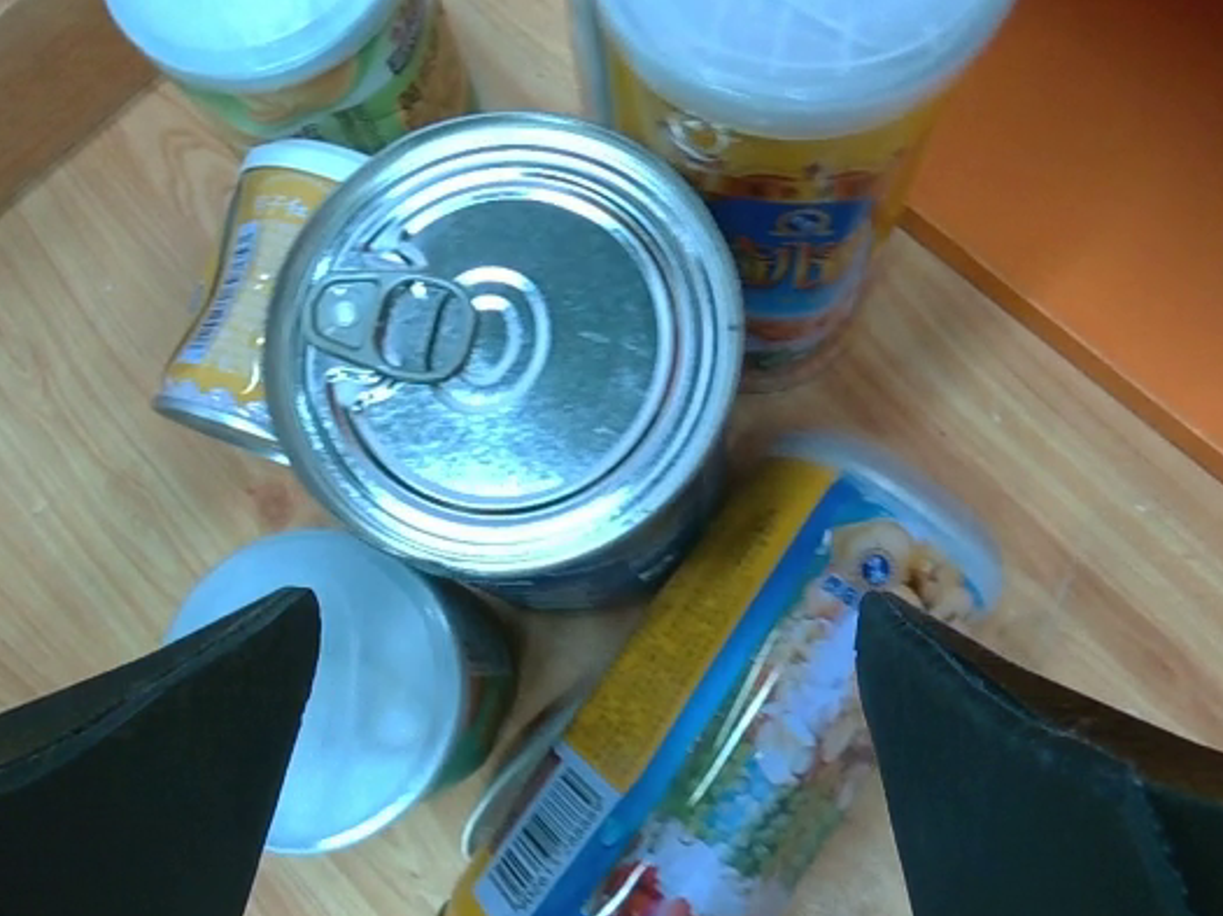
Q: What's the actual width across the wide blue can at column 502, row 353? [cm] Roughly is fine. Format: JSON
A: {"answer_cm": 9}
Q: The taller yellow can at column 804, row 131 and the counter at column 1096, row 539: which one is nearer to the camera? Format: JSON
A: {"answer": "taller yellow can"}
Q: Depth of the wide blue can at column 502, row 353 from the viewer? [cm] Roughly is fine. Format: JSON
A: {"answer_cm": 16}
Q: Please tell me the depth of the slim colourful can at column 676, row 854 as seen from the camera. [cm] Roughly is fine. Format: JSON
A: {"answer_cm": 18}
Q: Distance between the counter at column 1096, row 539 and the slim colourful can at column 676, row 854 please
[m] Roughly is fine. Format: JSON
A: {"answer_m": 0.15}
